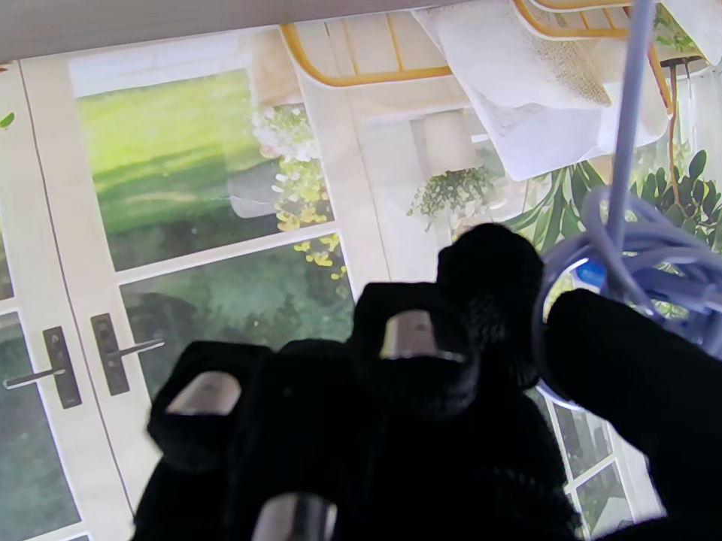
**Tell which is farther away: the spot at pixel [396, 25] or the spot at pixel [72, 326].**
the spot at pixel [396, 25]

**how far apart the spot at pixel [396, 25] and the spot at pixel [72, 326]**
about 44.3 centimetres

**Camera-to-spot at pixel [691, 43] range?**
about 60.6 centimetres

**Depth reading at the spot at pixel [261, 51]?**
about 40.5 centimetres

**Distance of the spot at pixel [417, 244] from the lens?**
about 46.6 centimetres

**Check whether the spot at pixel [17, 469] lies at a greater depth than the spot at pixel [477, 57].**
no

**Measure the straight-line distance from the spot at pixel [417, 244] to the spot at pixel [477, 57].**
about 23.1 centimetres

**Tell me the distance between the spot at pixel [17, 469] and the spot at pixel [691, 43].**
about 97.7 centimetres

